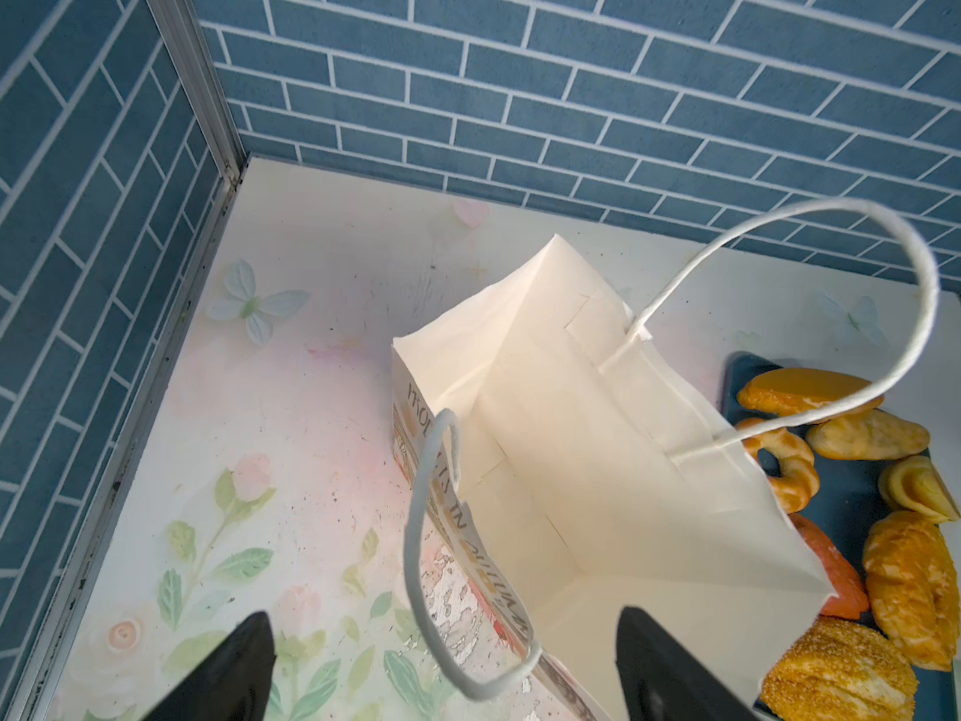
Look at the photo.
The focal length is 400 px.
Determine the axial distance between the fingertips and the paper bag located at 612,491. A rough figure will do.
17 cm more.
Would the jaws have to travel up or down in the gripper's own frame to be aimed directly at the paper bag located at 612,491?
It's down in the gripper's frame.
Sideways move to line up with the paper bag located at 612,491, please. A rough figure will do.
That's 13 cm right.
